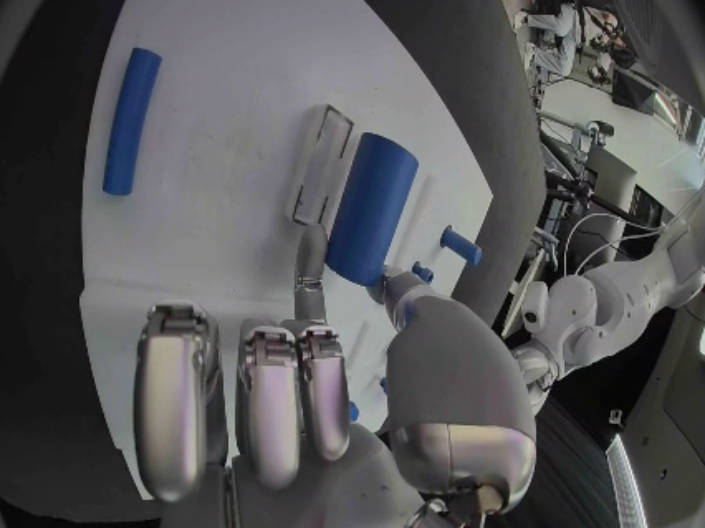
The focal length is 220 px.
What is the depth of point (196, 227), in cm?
10.1
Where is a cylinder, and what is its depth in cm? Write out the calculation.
Pixel: (371, 206)
Edge pixels: (341, 200), (399, 220)
Size in the image = √((399 − 341)² + (220 − 200)²) = 61 px
True size ≈ 3.1 cm
Depth = focal length × true size ÷ size in the image = 220 × 3.1 ÷ 61 = 11.2 cm
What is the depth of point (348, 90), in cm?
11.3
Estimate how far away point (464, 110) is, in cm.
17.7
